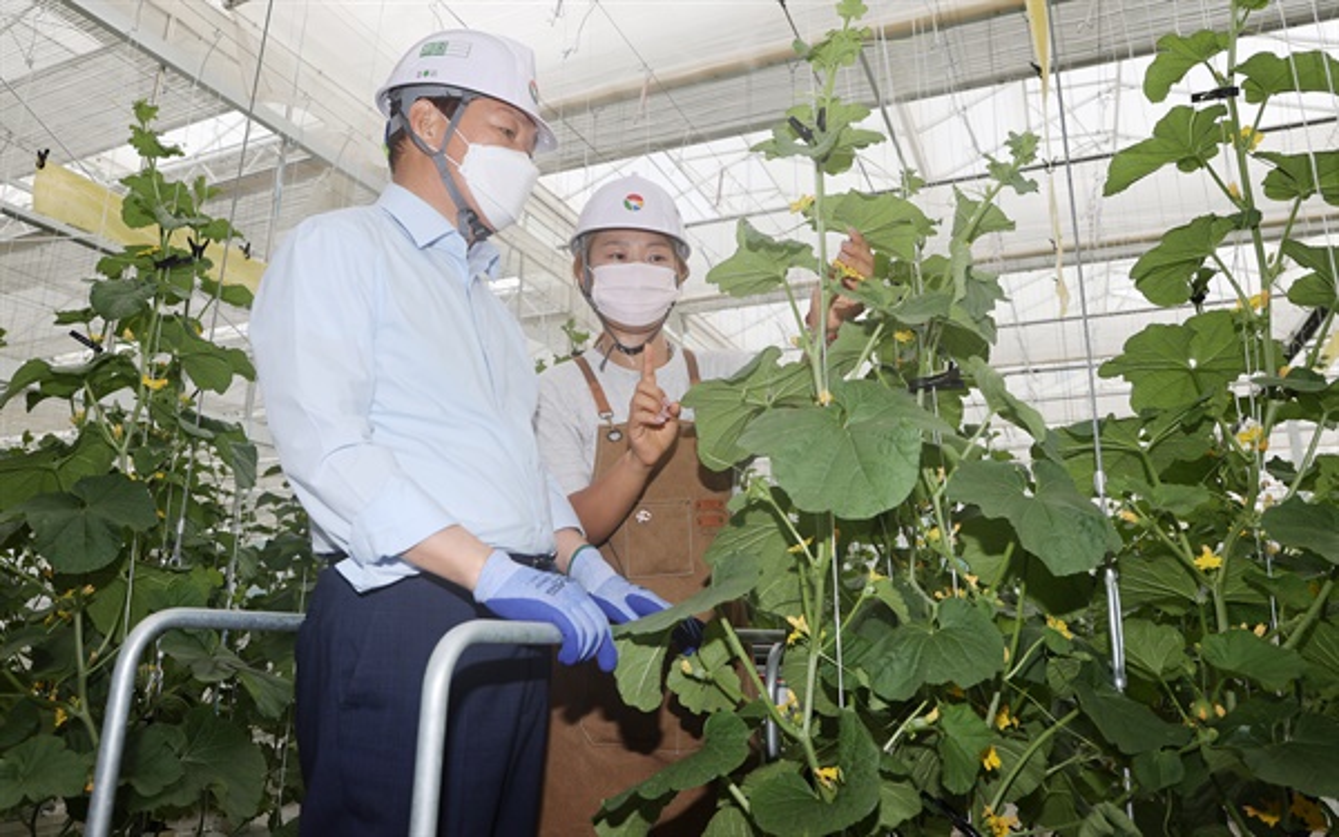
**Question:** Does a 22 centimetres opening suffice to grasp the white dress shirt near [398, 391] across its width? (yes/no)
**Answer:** No.

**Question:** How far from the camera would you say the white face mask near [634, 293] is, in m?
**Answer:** 2.468 metres.

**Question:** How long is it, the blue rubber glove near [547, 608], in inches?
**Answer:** 7.7 inches.

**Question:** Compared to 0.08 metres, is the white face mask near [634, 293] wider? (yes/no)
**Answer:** Yes.

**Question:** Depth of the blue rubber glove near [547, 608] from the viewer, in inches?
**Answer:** 61.8 inches.

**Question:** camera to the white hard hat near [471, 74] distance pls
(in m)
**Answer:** 1.855 metres.

